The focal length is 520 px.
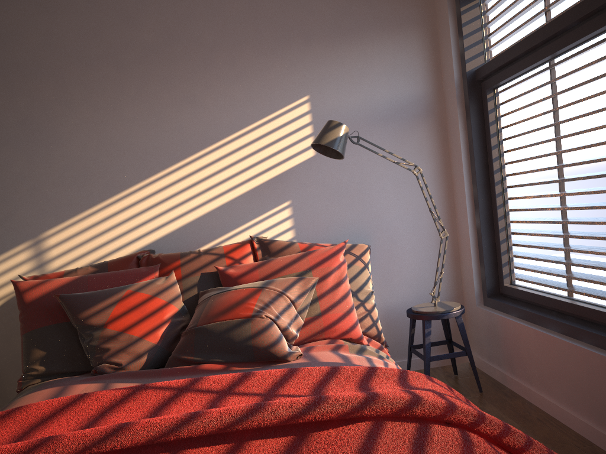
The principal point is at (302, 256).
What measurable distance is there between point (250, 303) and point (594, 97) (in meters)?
1.75

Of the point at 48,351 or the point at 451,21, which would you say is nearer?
the point at 48,351

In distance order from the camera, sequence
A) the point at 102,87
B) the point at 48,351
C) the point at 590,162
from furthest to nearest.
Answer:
the point at 102,87 > the point at 48,351 > the point at 590,162

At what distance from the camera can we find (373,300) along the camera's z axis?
3040 millimetres

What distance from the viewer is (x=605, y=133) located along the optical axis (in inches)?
87.0

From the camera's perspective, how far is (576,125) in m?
2.39

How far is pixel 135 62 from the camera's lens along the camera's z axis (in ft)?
10.5

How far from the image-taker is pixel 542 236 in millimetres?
2782

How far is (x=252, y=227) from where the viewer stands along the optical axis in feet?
10.9

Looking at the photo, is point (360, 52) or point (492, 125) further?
point (360, 52)

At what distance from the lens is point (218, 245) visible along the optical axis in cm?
332

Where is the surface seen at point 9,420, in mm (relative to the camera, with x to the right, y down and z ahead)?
(-933, 522, 1663)

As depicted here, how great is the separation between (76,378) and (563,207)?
95.1 inches

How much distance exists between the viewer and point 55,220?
10.5ft

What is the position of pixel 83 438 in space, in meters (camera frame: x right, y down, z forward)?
(-0.56, 0.47, 1.34)

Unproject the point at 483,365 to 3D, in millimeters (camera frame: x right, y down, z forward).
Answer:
(1139, 689, 3301)

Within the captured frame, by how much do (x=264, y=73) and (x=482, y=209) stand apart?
1594mm

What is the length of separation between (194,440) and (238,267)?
4.94 ft

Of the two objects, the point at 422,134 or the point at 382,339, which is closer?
the point at 382,339

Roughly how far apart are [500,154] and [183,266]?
1.98 meters

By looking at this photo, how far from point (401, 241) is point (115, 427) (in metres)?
2.43

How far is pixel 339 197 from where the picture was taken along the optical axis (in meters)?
3.38

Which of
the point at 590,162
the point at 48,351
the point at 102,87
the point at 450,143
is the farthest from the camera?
the point at 450,143
